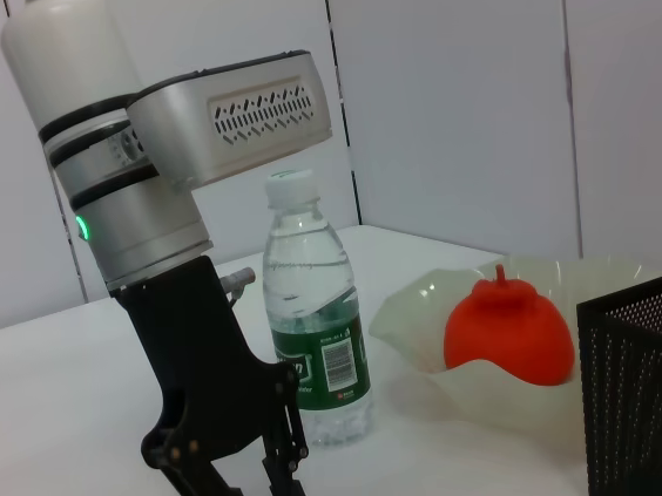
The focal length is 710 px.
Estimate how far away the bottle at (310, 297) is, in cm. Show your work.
Physical span ≈ 17.7 cm
Edges: (287, 171), (337, 443)
Span in the image = sqrt((337 - 287)^2 + (443 - 171)^2) = 277 px
Distance = focal length * physical span / span in the image = 710 * 17.7 / 277 = 45.4 cm
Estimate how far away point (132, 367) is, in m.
0.65
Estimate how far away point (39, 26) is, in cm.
29.4
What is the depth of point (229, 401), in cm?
32.2
